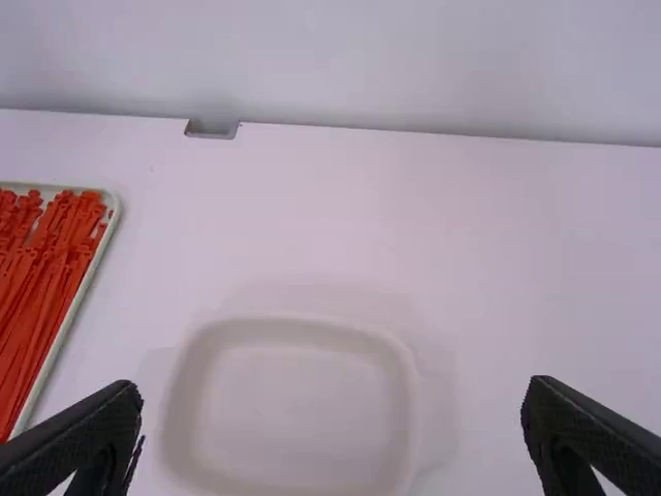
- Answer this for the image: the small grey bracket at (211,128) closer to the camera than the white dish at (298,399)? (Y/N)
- N
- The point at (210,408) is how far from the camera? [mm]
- ~330 millimetres
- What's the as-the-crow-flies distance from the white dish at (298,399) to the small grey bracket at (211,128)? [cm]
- ~36.0 centimetres
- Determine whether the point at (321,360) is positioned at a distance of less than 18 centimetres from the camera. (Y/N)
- N
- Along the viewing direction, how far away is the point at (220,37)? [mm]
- ~435 millimetres
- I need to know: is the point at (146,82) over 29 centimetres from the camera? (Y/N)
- Y
